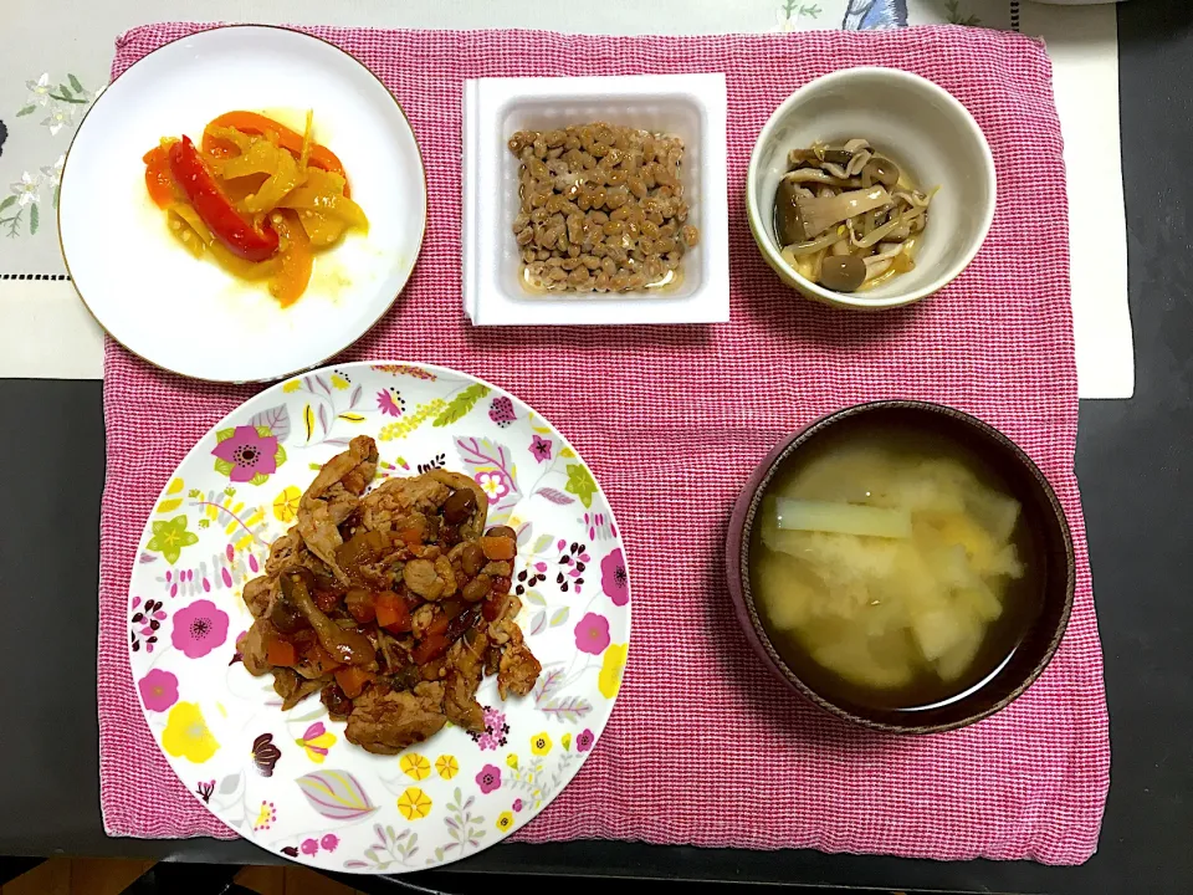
From the lens, the stir-fried meat dish is about 42.2 centimeters away.
From the lens, the floral patterned plate at x=312, y=747 is about 43.3 centimeters away.
From the lens, the beige ceramic bowl is about 43.0 centimeters away.
From the lens, the white styrofoam container is about 43.3 centimeters away.
From the lens, the spot at x=841, y=669 is about 38.6 centimeters away.
From the lens, the pink woven placemat at x=702, y=456 is about 44.7 centimeters away.
The spot at x=44, y=70 appears at a camera distance of 47.2 centimeters.
